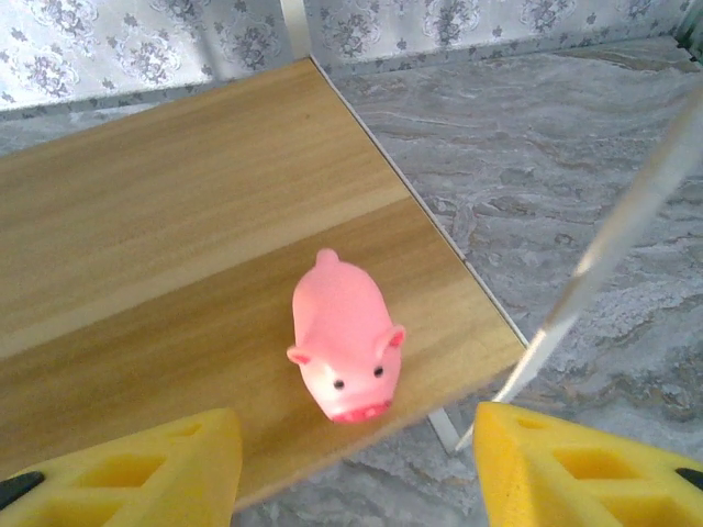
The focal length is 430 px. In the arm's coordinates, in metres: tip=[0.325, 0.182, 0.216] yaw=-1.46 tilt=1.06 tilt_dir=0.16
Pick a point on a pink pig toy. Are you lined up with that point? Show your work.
Pink pig toy: at (341, 343)
Where the gripper would land, going straight down: (390, 515)
Error right in the image ≈ -0.005 m
Error up in the image ≈ 0.026 m
Image right, in the arm's axes = (cos(yaw), sin(yaw)) = (cos(-1.46), sin(-1.46)) = (0.111, -0.994)
Image up, in the arm's axes = (-sin(yaw), cos(yaw)) = (0.994, 0.111)
Move = error right × image right + error up × image up = -0.005 × (0.111, -0.994) + 0.026 × (0.994, 0.111) = (0.025, 0.008) m
Target = tip + move = (0.325, 0.182) + (0.025, 0.008) = (0.350, 0.190) m
Length of the move = √(0.025² + 0.008²) = 0.026 m
Lined up (within 0.02 m)? 0.026 ≥ 0.02, so no
